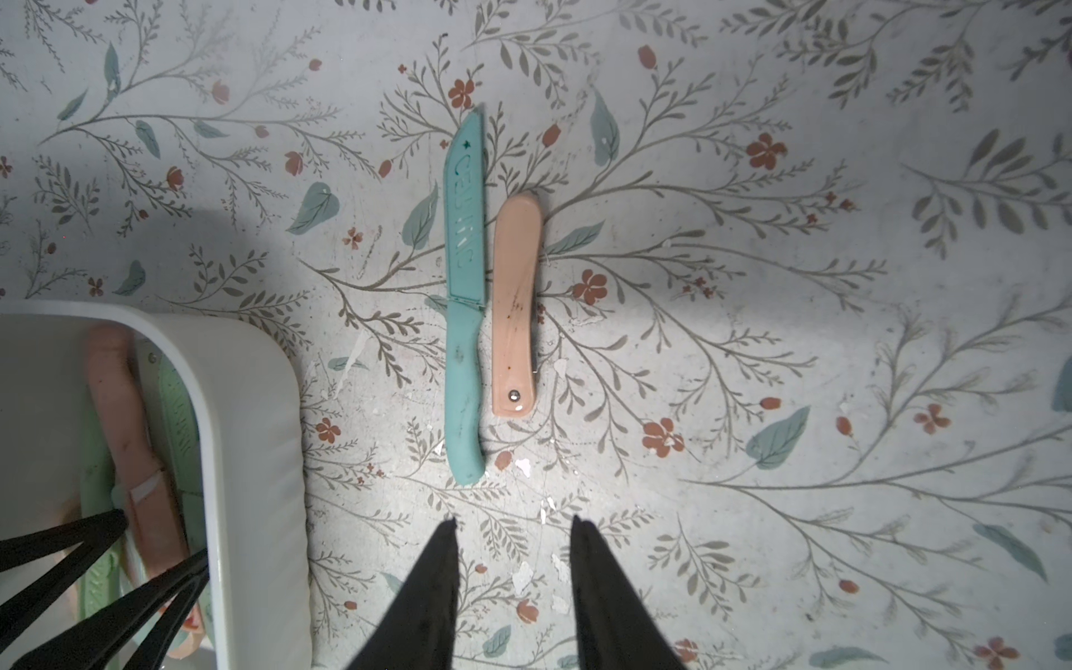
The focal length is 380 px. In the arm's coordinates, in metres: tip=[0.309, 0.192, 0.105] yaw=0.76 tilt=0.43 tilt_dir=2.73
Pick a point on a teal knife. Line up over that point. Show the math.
Teal knife: pixel (464, 348)
Going straight down, the gripper lands at: (557, 423)
Error right in the image: about -0.045 m
Error up in the image: about 0.035 m
Image right, in the arm's axes = (cos(yaw), sin(yaw)) = (cos(0.76), sin(0.76)) = (0.725, 0.689)
Image up, in the arm's axes = (-sin(yaw), cos(yaw)) = (-0.689, 0.725)
Move = error right * image right + error up * image up = -0.045 * (0.725, 0.689) + 0.035 * (-0.689, 0.725) = (-0.057, -0.006) m
Target = tip + move = (0.309, 0.192) + (-0.057, -0.006) = (0.252, 0.186) m
Distance to move = sqrt((-0.057)^2 + (-0.006)^2) = 0.057 m
Lined up before moving (within 0.02 m)? 0.057 >= 0.02, so no
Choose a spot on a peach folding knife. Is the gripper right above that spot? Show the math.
Peach folding knife: pixel (514, 313)
Going straight down, the gripper lands at: (557, 423)
Error right in the image: about -0.020 m
Error up in the image: about 0.052 m
Image right, in the arm's axes = (cos(yaw), sin(yaw)) = (cos(0.76), sin(0.76)) = (0.725, 0.689)
Image up, in the arm's axes = (-sin(yaw), cos(yaw)) = (-0.689, 0.725)
Move = error right * image right + error up * image up = -0.020 * (0.725, 0.689) + 0.052 * (-0.689, 0.725) = (-0.050, 0.024) m
Target = tip + move = (0.309, 0.192) + (-0.050, 0.024) = (0.259, 0.216) m
Distance to move = sqrt((-0.050)^2 + 0.024^2) = 0.055 m
Lined up (within 0.02 m)? 0.055 >= 0.02, so no
